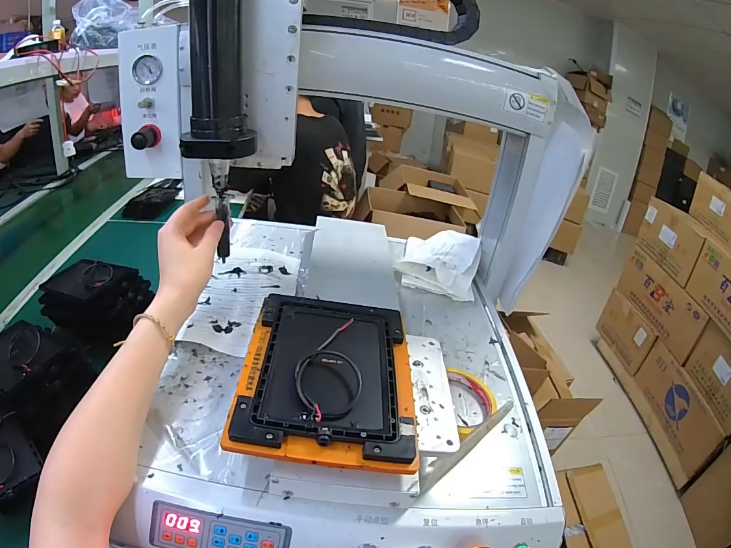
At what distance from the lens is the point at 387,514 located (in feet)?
0.931

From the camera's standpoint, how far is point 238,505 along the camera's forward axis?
0.869 ft

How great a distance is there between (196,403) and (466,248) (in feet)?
1.666

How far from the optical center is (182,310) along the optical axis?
13.48 inches

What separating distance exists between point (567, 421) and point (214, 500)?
107.0 centimetres

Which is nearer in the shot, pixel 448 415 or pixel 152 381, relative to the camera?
pixel 152 381

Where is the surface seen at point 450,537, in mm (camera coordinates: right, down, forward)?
(86, 217, 281)

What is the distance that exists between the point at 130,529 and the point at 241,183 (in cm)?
115.4

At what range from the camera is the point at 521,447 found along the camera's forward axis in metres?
0.375

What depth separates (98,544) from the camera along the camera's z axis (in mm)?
187

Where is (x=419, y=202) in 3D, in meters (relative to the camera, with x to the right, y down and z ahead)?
(0.318, -0.410, 2.276)

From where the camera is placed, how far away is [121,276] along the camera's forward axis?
0.574 metres

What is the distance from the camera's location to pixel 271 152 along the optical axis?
0.439m

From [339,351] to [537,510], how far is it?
251 millimetres

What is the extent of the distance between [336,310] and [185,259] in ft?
0.529

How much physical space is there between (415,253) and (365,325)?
289mm

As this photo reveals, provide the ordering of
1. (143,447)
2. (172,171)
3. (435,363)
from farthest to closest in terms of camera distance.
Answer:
(172,171) → (435,363) → (143,447)

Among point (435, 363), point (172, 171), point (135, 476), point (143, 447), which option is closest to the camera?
point (135, 476)

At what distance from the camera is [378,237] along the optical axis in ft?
2.183

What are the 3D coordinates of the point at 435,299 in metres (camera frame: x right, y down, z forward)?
(0.104, 0.036, 0.586)

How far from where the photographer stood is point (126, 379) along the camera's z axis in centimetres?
27.5

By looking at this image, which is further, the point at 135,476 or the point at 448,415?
the point at 448,415
